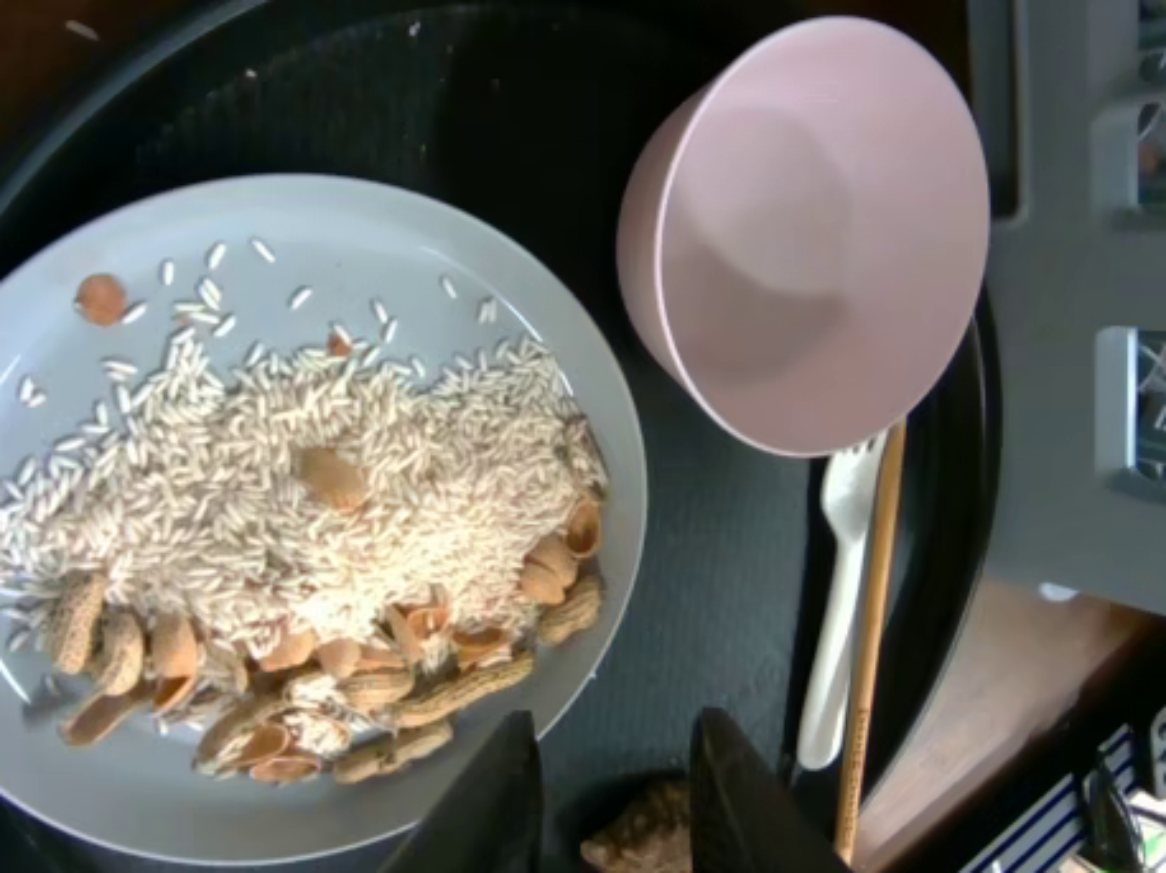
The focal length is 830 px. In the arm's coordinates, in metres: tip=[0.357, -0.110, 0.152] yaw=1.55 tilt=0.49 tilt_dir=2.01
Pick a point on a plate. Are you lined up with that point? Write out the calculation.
Plate: pixel (362, 240)
Spot straight below the gripper: (386, 464)
Gap right in the picture ≈ -0.001 m
Gap up in the picture ≈ 0.058 m
Picture right, in the arm's axes = (cos(yaw), sin(yaw)) = (cos(1.55), sin(1.55)) = (0.021, 1.000)
Picture up, in the arm's axes = (-sin(yaw), cos(yaw)) = (-1.000, 0.021)
Move = gap right × picture right + gap up × picture up = -0.001 × (0.021, 1.000) + 0.058 × (-1.000, 0.021) = (-0.058, 0.000) m
New position = tip + move = (0.357, -0.110) + (-0.058, 0.000) = (0.299, -0.110) m
Distance to move = √((-0.058)² + 0.000²) = 0.058 m
Lined up (within 0.02 m)? 0.058 ≥ 0.02, so no
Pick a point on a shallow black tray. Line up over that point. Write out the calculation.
Shallow black tray: pixel (487, 105)
Spot straight below the gripper: (386, 464)
Gap right in the picture ≈ 0.035 m
Gap up in the picture ≈ 0.095 m
Picture right, in the arm's axes = (cos(yaw), sin(yaw)) = (cos(1.55), sin(1.55)) = (0.021, 1.000)
Picture up, in the arm's axes = (-sin(yaw), cos(yaw)) = (-1.000, 0.021)
Move = gap right × picture right + gap up × picture up = 0.035 × (0.021, 1.000) + 0.095 × (-1.000, 0.021) = (-0.094, 0.037) m
New position = tip + move = (0.357, -0.110) + (-0.094, 0.037) = (0.263, -0.073) m
Distance to move = √((-0.094)² + 0.037²) = 0.101 m
Already lined up (within 0.02 m)? 0.101 ≥ 0.02, so no
